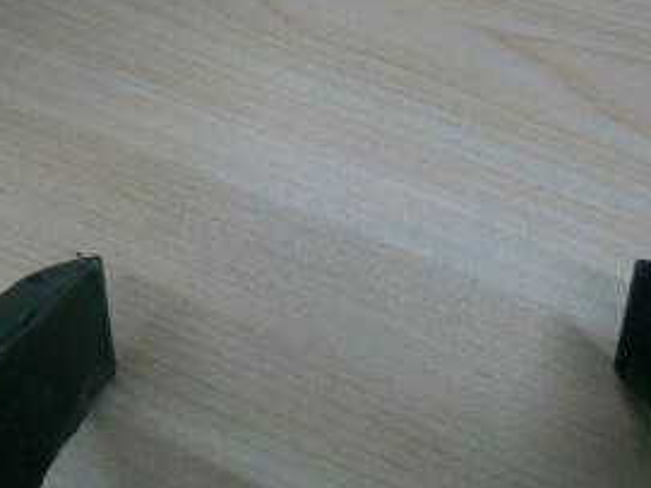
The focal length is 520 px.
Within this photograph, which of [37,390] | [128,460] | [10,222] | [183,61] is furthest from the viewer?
[183,61]

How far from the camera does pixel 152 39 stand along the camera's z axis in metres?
0.14

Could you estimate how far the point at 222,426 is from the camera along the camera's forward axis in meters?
0.09

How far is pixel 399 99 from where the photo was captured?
126mm

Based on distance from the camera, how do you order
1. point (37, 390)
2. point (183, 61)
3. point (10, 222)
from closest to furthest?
point (37, 390), point (10, 222), point (183, 61)

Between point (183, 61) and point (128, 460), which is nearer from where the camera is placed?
point (128, 460)

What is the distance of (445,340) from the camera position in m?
0.10

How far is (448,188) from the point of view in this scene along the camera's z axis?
0.377 ft

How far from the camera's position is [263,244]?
0.356 feet

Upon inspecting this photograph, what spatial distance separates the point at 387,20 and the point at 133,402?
112mm

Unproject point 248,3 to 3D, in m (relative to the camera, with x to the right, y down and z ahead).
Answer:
(-0.021, -0.066, 0.141)

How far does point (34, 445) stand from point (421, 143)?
0.310 feet

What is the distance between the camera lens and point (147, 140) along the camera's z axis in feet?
0.40

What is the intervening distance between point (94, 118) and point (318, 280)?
68mm

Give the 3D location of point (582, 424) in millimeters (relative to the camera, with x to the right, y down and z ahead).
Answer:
(45, 32, 93)

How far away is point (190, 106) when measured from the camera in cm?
12.5

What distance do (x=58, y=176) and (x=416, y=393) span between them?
9.0 cm

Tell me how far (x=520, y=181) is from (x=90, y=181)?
95 mm

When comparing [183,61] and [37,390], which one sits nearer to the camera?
[37,390]

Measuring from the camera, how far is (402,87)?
5.05 inches

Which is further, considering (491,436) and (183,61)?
(183,61)

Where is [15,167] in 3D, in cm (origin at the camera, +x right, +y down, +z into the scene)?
(-7.0, -1.7, 11.7)
